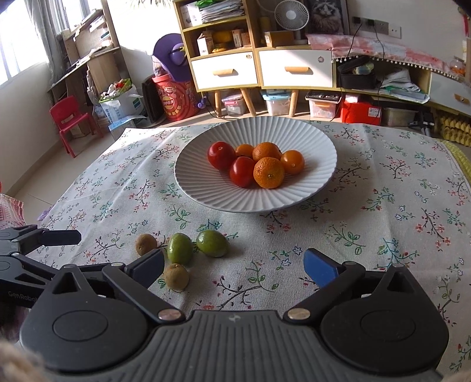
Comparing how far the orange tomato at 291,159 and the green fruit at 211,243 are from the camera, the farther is the orange tomato.
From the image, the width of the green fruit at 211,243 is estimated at 33 mm.
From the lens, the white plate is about 257 mm away.
